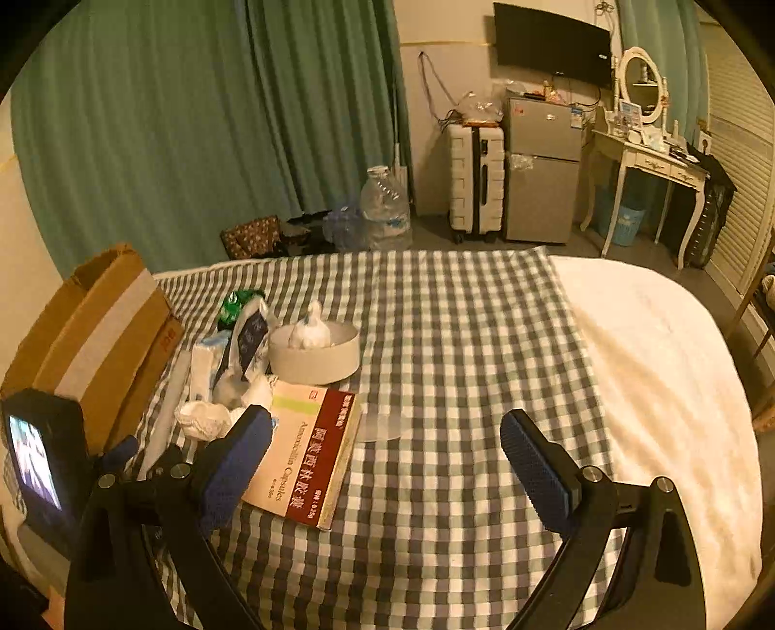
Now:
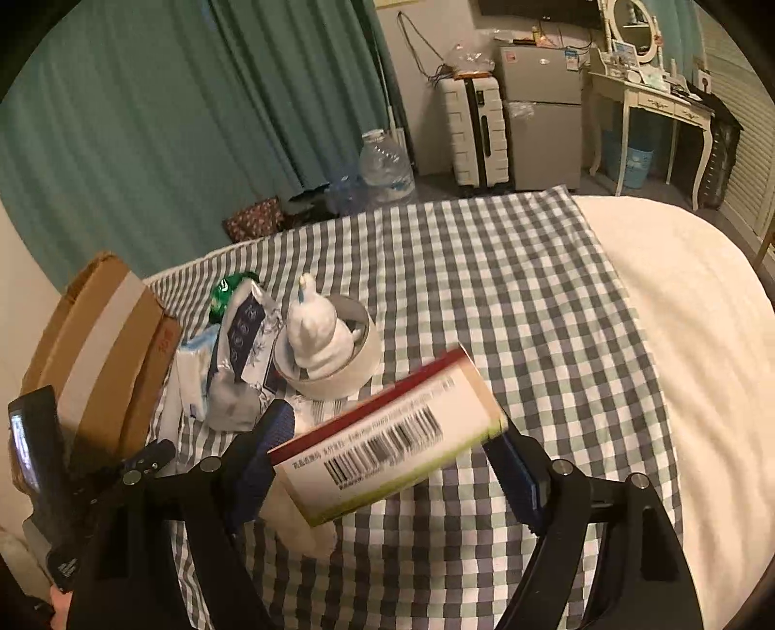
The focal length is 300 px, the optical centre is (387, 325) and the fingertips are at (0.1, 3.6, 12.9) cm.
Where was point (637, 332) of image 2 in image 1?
[589, 377]
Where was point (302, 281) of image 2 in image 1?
[310, 307]
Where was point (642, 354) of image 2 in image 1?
[591, 395]
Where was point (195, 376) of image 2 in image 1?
[207, 369]
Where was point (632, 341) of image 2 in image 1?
[584, 385]
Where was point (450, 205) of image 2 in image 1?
[440, 255]
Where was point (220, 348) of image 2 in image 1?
[232, 349]
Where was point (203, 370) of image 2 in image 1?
[214, 365]
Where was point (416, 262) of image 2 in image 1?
[405, 303]
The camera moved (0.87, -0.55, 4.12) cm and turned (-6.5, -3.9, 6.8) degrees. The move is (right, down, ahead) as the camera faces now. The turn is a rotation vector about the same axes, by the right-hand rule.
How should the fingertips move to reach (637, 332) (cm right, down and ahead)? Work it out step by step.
Match in image 1: (589, 377)
Lens distortion: too large to triangulate
Estimated depth: about 16.5 cm
Right of the camera: about 18.7 cm
Down from the camera: about 0.5 cm
Offset = (right, down, depth) - fingertips = (18.7, 0.5, 16.5) - (0.1, 3.6, 12.9) = (18.6, -3.1, 3.6) cm
If I closed now, would that point be between the fingertips? no
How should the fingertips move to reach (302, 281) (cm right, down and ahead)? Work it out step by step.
Match in image 1: (310, 307)
Lens distortion: small
Without the rotation = (310, 307) rotated by (6.5, 3.9, -6.8) degrees = (327, 281)
Disparity in x = 327 - 302 = 25 px
Pixels from centre = 327 - 387 = -60 px
Depth = (focal length * move right - pixels from centre * move ahead) / disparity = (300 * 0.87 - (-60) * 4.12) / 25 = (261 - (-247.2)) / 25 = 508.2 / 25 = 20.3 cm
Right of the camera: about -5.9 cm
Down from the camera: about -3.1 cm
Offset = (right, down, depth) - fingertips = (-5.9, -3.1, 20.3) - (0.1, 3.6, 12.9) = (-6.0, -6.7, 7.4) cm
If I closed now, would that point be between the fingertips? no
